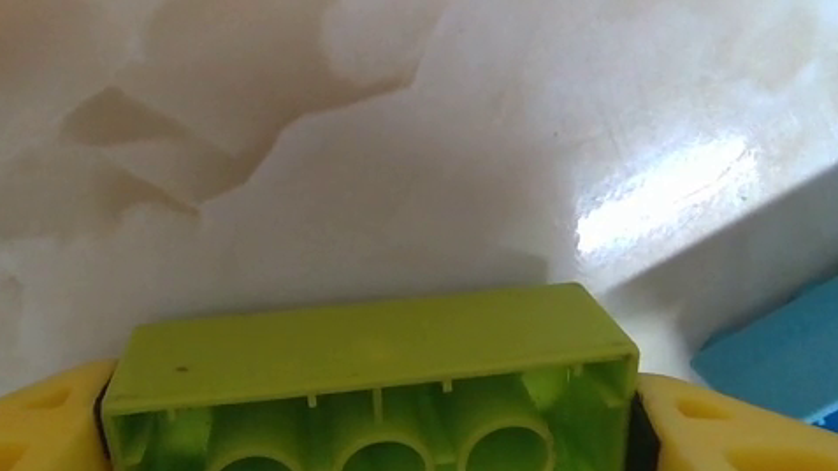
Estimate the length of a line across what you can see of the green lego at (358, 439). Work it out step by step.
True size: about 6.1 cm
Opposite edges: (113, 458), (626, 420)
Size in the image = sqrt((626 - 113)^2 + (458 - 420)^2) = 514 px
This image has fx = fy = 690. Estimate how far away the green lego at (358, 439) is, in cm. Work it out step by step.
Distance = focal length * true size / size in the image = 690 * 6.1 / 514 = 8.2 cm
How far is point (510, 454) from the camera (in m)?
0.088
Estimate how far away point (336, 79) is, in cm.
9.4
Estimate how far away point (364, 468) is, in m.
0.087
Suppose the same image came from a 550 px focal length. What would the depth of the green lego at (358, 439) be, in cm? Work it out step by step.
Distance = focal length * true size / size in the image = 550 * 6.1 / 514 = 6.5 cm
